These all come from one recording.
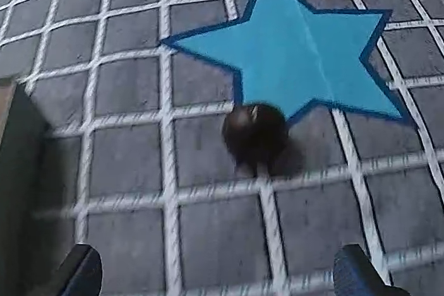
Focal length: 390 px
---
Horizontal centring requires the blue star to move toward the left.
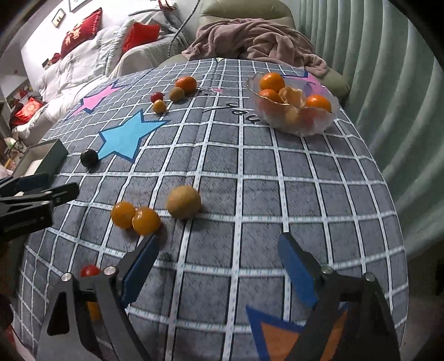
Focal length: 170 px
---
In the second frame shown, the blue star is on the left.
